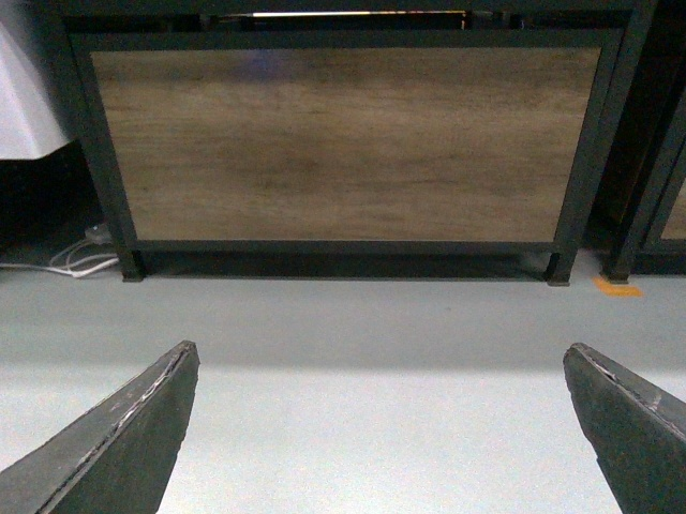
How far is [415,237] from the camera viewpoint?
954 mm

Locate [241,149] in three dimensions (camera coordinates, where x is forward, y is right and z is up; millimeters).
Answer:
(856, -204, 227)

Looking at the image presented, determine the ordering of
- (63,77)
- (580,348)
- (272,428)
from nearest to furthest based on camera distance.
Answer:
(580,348) < (272,428) < (63,77)

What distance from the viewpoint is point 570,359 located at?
0.098m

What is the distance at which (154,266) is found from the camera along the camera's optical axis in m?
1.124

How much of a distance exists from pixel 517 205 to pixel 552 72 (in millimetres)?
262

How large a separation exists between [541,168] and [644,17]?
289 mm

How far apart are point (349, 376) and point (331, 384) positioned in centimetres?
3.9

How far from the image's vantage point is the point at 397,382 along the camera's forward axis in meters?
0.769

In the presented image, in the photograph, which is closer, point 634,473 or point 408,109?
point 634,473

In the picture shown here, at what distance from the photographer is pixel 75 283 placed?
3.498ft

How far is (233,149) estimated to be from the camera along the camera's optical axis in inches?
33.72

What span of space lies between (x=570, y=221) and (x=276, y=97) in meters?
0.669

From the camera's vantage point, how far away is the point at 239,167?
877mm

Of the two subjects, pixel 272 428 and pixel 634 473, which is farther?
pixel 272 428

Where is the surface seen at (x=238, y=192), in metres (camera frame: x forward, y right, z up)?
(0.908, -0.223, 0.149)

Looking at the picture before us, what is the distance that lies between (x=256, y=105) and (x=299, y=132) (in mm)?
94

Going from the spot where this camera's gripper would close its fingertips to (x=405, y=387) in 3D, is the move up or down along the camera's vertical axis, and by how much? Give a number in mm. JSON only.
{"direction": "down", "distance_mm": 200}

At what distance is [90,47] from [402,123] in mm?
588

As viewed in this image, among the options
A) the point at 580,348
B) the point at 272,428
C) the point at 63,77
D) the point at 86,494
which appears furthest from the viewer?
the point at 63,77

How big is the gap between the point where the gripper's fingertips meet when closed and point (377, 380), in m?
0.704

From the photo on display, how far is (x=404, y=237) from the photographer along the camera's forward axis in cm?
95.5

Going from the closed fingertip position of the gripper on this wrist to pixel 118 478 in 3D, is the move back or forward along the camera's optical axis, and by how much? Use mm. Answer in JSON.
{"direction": "back", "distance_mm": 29}

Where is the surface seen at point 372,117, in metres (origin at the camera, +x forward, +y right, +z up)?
(0.815, 0.056, 0.278)

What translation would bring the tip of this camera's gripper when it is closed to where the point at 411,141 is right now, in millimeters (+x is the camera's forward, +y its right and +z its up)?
(737, 125, 259)

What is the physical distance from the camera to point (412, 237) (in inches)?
37.59
